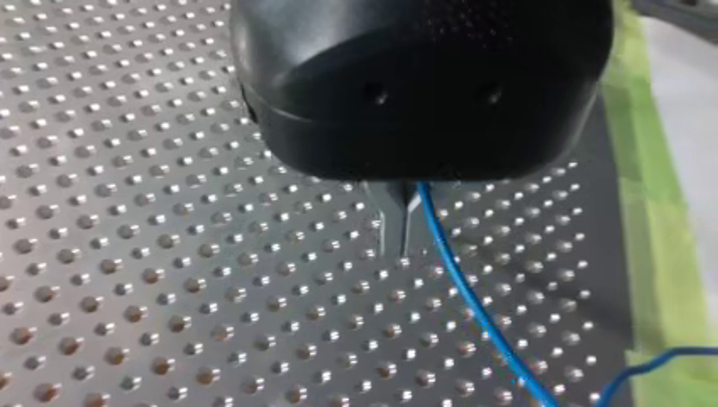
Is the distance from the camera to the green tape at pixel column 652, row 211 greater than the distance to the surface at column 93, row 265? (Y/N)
Y
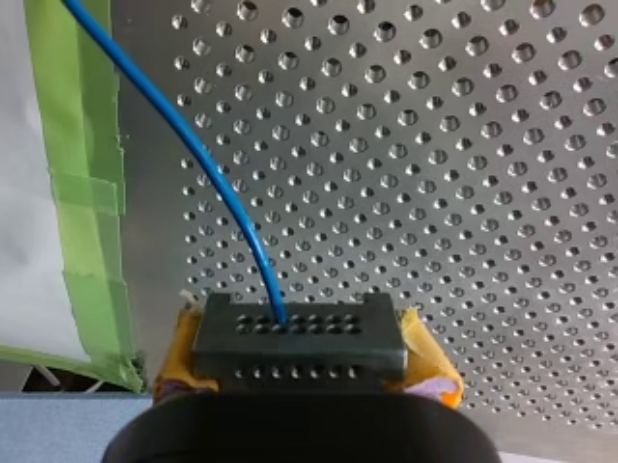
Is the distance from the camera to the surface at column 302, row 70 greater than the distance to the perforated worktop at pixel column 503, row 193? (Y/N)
N
